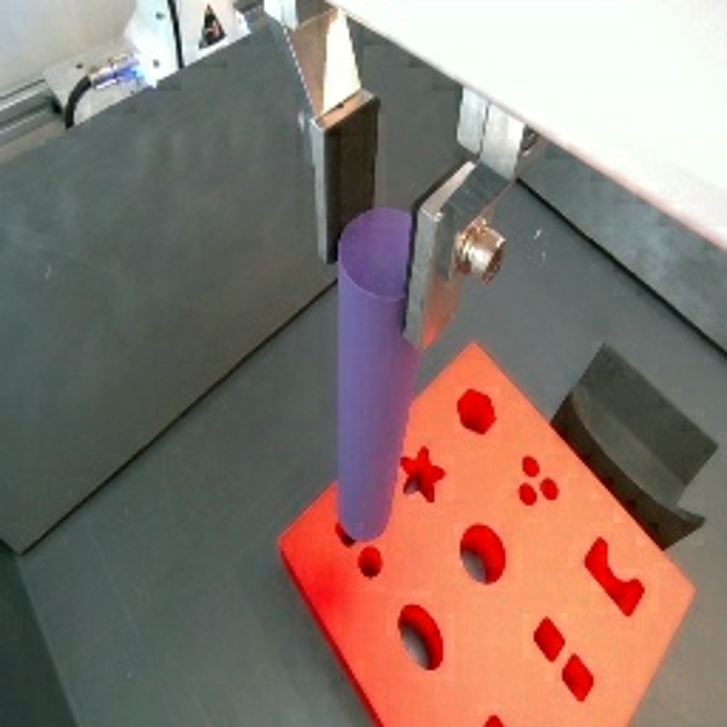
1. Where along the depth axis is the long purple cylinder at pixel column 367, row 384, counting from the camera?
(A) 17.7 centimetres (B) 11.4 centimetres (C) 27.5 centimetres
(A) 17.7 centimetres
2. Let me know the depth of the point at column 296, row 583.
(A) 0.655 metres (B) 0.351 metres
(B) 0.351 metres
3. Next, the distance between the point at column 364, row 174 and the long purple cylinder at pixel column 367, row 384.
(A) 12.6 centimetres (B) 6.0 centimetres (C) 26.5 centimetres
(B) 6.0 centimetres
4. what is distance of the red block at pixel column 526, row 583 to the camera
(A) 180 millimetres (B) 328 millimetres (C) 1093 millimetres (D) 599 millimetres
(B) 328 millimetres
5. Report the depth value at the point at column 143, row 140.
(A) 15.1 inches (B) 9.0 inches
(A) 15.1 inches
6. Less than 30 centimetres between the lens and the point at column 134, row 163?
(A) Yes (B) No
(B) No
